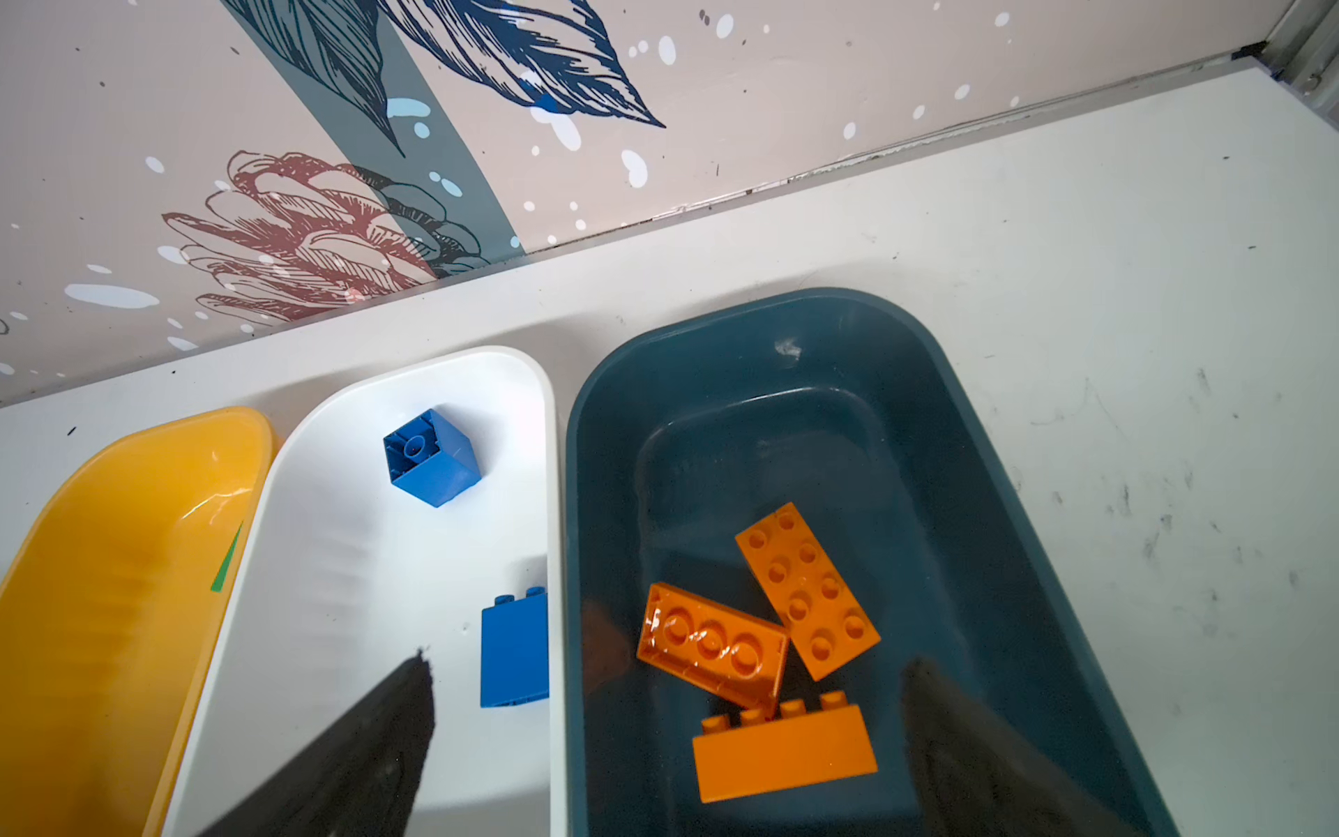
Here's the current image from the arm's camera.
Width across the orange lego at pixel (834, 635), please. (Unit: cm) 3.0cm
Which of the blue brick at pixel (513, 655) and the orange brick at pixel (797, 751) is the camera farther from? The blue brick
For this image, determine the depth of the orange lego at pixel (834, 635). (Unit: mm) 194mm
